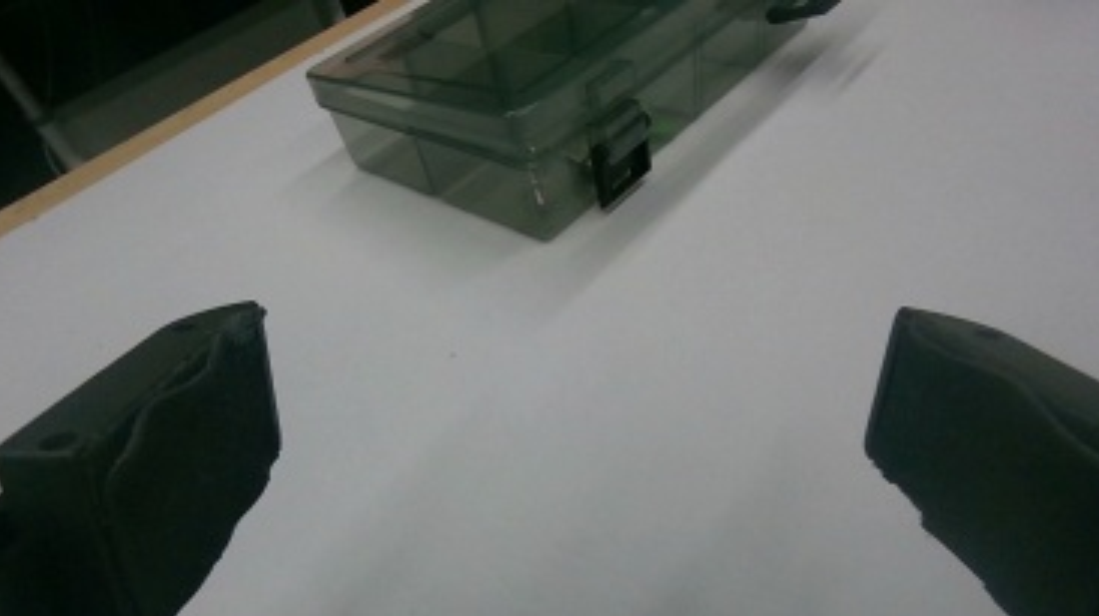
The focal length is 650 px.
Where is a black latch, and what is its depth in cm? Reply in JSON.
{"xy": [620, 130], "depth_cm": 22.4}
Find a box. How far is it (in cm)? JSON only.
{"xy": [505, 103], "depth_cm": 20.7}
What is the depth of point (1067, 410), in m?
0.066
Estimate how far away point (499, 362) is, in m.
0.201
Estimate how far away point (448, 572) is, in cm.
15.6
